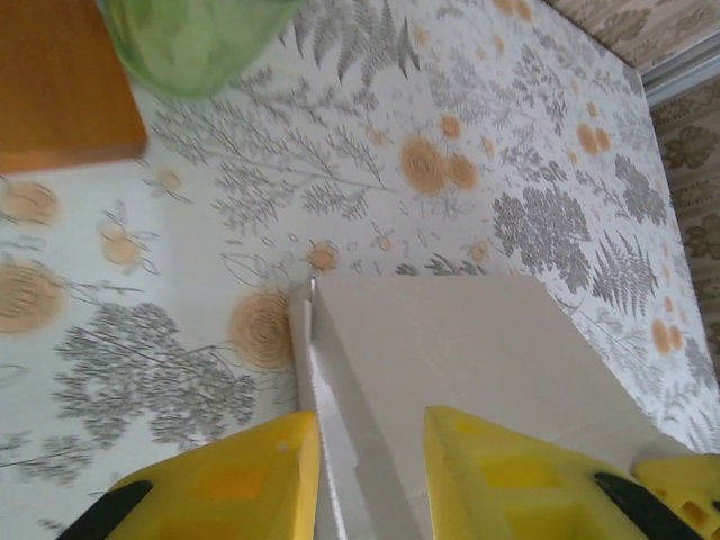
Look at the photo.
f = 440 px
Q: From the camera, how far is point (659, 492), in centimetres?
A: I'd say 20.5 cm.
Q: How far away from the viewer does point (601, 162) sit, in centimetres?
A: 50.6 cm or so.
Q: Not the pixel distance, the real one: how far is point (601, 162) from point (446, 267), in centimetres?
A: I get 31.6 cm.
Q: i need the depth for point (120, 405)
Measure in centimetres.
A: 18.1 cm.
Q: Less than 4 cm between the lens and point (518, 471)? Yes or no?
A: No.
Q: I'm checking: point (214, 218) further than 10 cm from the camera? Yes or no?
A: Yes.
